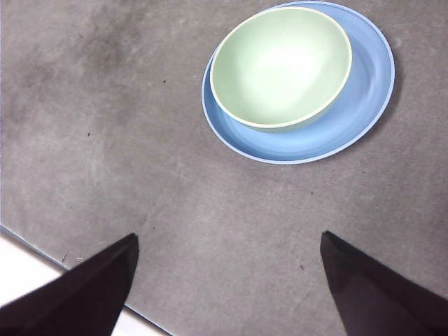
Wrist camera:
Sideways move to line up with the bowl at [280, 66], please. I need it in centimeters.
5.9 centimeters to the right

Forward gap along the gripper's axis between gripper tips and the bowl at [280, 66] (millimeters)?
283 millimeters

